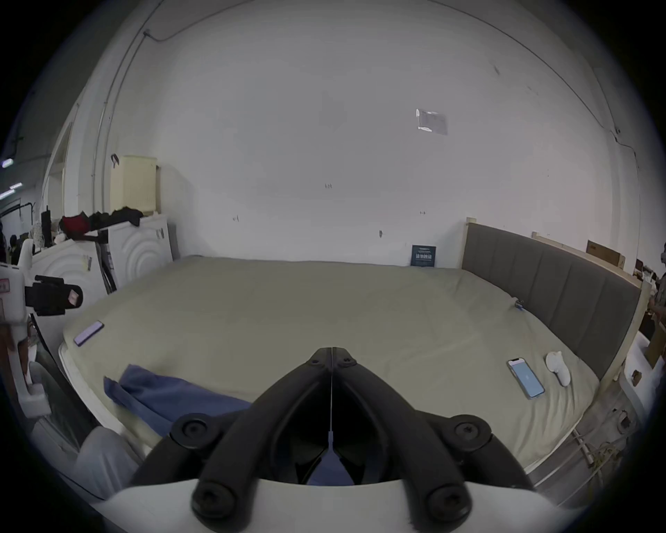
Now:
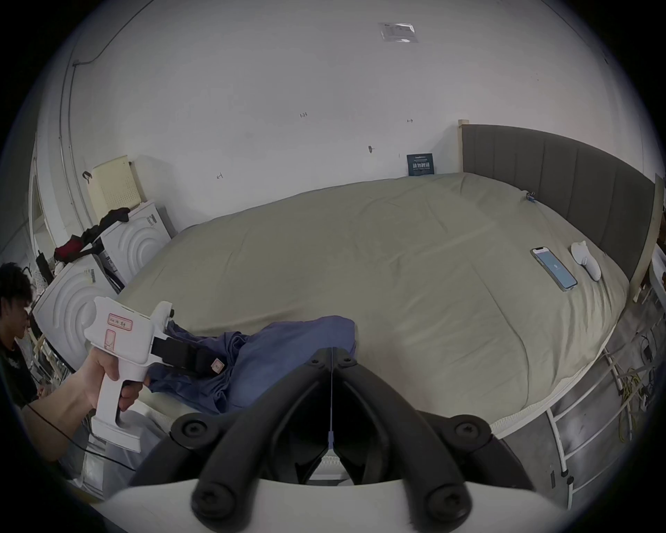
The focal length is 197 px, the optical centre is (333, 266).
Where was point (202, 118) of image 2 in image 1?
[236, 156]
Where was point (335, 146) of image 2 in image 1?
[350, 224]
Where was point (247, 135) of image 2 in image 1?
[273, 189]
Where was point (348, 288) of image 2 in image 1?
hidden
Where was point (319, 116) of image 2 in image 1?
[342, 192]
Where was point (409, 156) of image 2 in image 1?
[414, 246]
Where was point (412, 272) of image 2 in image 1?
[399, 376]
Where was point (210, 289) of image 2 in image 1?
[208, 341]
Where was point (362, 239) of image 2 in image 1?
[359, 334]
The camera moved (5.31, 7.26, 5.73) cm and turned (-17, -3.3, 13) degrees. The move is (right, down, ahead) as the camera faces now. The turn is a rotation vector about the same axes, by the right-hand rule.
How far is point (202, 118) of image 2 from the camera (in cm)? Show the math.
Match in image 1: (236, 156)
Lens distortion: too large to triangulate
Estimated depth ≈ 84.1 cm
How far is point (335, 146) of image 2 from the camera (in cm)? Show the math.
Match in image 1: (350, 224)
Lens distortion: too large to triangulate
Estimated depth ≈ 101.3 cm
